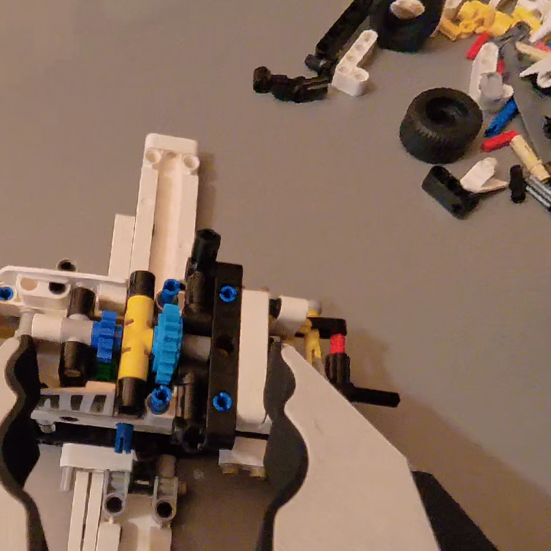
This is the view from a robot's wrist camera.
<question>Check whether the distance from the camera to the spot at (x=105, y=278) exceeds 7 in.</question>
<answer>no</answer>
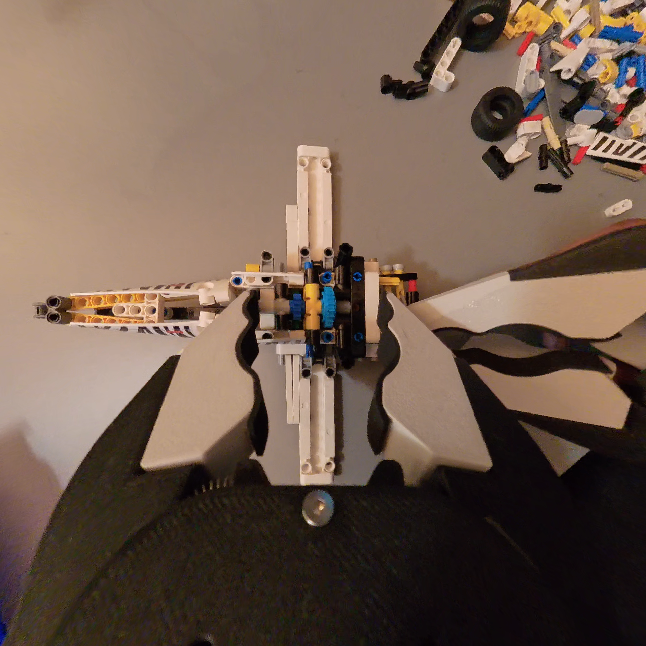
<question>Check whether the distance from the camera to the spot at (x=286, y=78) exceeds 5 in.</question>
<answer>yes</answer>
